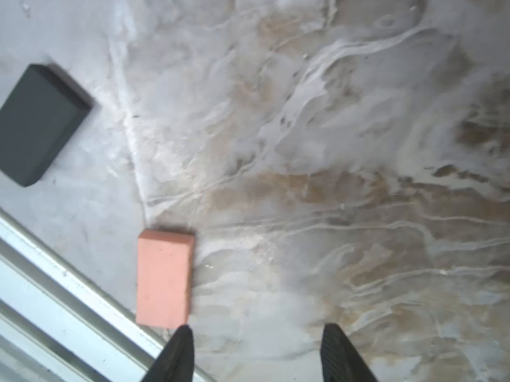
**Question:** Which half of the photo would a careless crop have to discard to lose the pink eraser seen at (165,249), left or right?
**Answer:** Left.

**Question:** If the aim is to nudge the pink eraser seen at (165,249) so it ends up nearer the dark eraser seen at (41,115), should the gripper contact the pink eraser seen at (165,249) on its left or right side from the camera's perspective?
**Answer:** Right.

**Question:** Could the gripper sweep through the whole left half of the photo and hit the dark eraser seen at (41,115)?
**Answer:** Yes.

